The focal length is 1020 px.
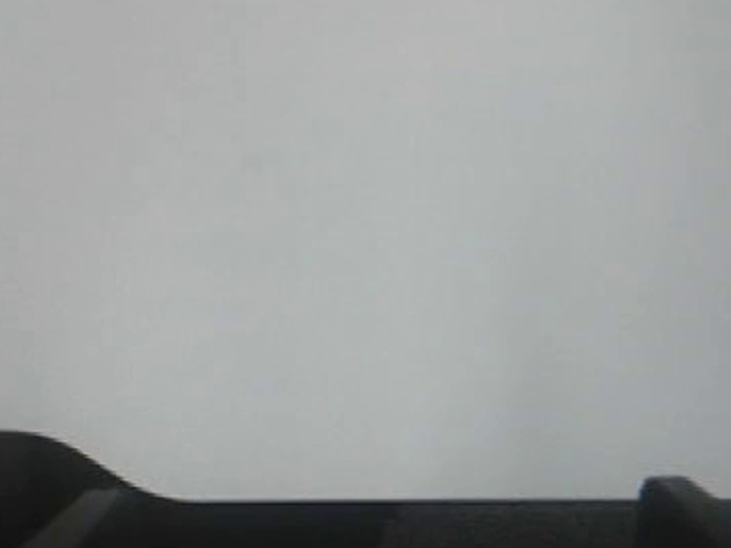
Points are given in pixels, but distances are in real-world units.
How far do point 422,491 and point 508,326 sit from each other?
6.2cm

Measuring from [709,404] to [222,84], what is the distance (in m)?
0.195

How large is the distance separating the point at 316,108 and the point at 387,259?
2.24 inches

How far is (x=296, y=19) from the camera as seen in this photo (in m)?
0.350

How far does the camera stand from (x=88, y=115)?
13.84 inches

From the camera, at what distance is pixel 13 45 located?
355 millimetres

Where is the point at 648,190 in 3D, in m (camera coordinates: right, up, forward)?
(0.094, 0.028, 0.339)

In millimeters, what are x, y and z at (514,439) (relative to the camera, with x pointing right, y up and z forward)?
(49, -55, 336)

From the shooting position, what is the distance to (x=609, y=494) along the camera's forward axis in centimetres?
33.3

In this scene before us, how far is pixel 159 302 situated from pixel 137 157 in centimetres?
5.0

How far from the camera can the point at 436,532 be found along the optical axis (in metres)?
1.243

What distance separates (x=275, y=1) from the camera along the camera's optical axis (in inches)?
13.81

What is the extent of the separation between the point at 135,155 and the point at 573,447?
0.580 feet

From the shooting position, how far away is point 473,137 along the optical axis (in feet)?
1.128

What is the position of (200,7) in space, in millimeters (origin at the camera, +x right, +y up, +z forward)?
(-56, 91, 352)

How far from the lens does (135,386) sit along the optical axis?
1.127 feet

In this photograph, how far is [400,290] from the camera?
341 mm
